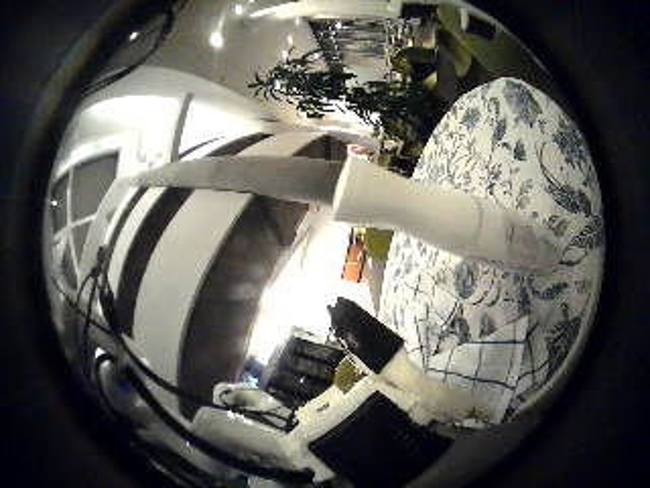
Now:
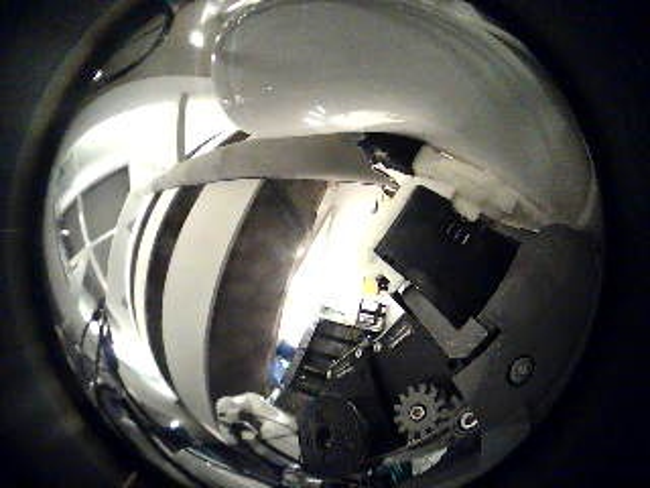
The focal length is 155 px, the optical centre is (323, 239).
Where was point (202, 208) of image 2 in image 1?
[188, 209]
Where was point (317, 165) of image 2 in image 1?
[304, 192]
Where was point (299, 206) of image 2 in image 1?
[281, 223]
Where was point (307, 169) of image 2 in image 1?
[294, 193]
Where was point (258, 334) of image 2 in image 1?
[230, 345]
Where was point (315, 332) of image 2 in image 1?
[286, 349]
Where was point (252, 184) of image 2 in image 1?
[242, 197]
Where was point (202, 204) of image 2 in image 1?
[188, 206]
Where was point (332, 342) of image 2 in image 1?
[302, 360]
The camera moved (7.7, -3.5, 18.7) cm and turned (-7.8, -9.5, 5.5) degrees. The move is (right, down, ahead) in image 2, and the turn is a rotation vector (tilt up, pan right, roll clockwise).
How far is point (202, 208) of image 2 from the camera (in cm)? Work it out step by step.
Match in image 1: (188, 209)
Lens distortion: too large to triangulate
Depth ≈ 198.0 cm
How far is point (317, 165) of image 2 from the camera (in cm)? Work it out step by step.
Match in image 1: (304, 192)
Lens distortion: small
Corrected for the turn = (304, 192) rotated by (7.8, 9.5, -5.5) degrees = (324, 169)
Shift in x = 324 - 317 = 7 px, too small to triangulate
Depth ≈ 159.8 cm
